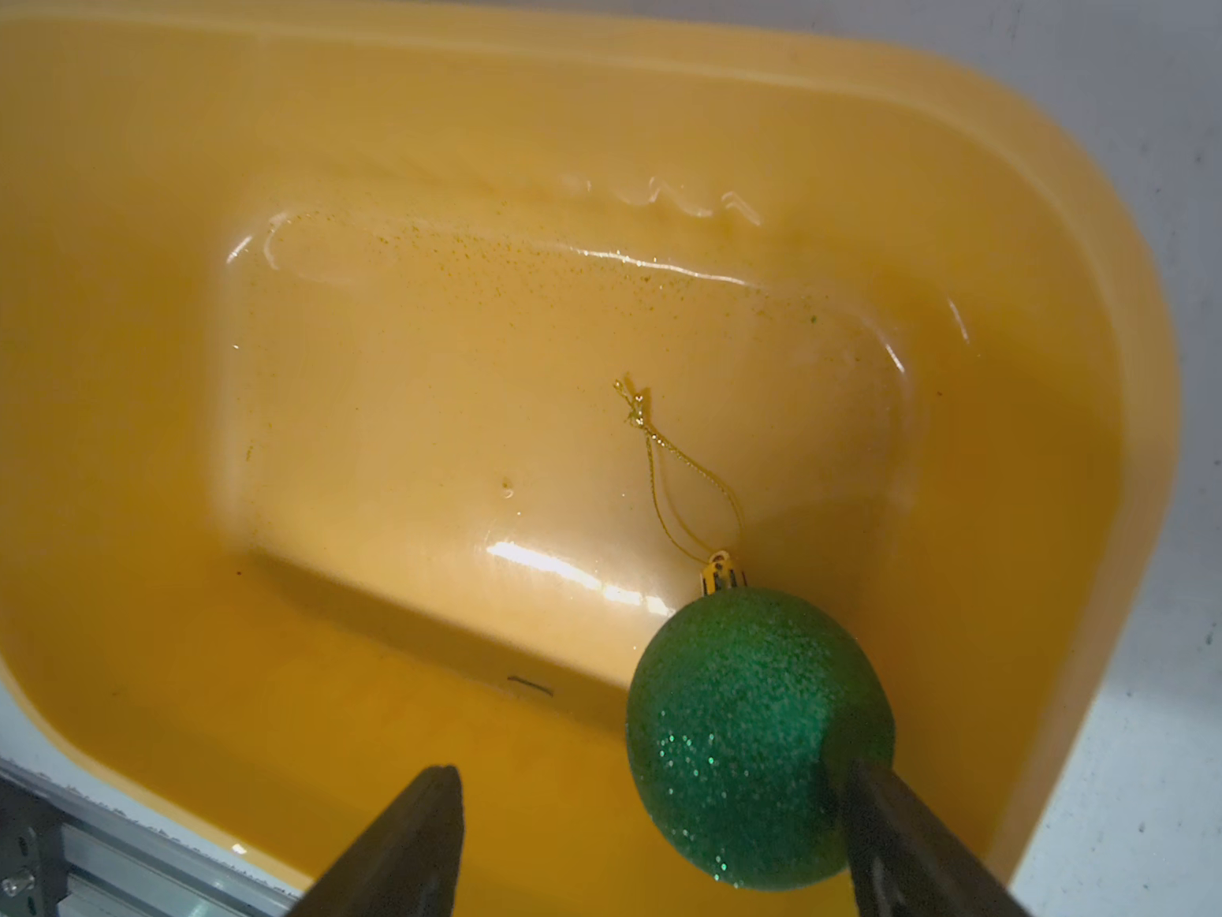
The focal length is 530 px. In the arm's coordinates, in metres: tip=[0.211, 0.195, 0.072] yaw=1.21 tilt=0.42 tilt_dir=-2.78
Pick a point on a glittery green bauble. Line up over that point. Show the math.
Glittery green bauble: at (759, 738)
Where the gripper would land: (643, 762)
Offset right in the image ≈ 0.021 m
Offset up in the image ≈ 0.010 m
Image right, in the arm's axes = (cos(yaw), sin(yaw)) = (cos(1.21), sin(1.21)) = (0.353, 0.936)
Image up, in the arm's axes = (-sin(yaw), cos(yaw)) = (-0.936, 0.353)
Move = offset right · image right + offset up · image up = 0.021 · (0.353, 0.936) + 0.010 · (-0.936, 0.353) = (-0.002, 0.023) m
Goal = tip + move = (0.211, 0.195) + (-0.002, 0.023) = (0.209, 0.218) m
Length of the move = √((-0.002)² + 0.023²) = 0.023 m
Lined up before moving (within 0.02 m)? 0.023 ≥ 0.02, so no
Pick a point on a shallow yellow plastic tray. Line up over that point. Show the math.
Shallow yellow plastic tray: at (71, 327)
Where the gripper would land: (643, 762)
Offset right in the image ≈ -0.157 m
Offset up in the image ≈ 0.082 m
Image right, in the arm's axes = (cos(yaw), sin(yaw)) = (cos(1.21), sin(1.21)) = (0.353, 0.936)
Image up, in the arm's axes = (-sin(yaw), cos(yaw)) = (-0.936, 0.353)
Move = offset right · image right + offset up · image up = -0.157 · (0.353, 0.936) + 0.082 · (-0.936, 0.353) = (-0.132, -0.118) m
Goal = tip + move = (0.211, 0.195) + (-0.132, -0.118) = (0.079, 0.077) m
Length of the move = √((-0.132)² + (-0.118)²) = 0.177 m
Lined up before moving (within 0.02 m)? 0.177 ≥ 0.02, so no
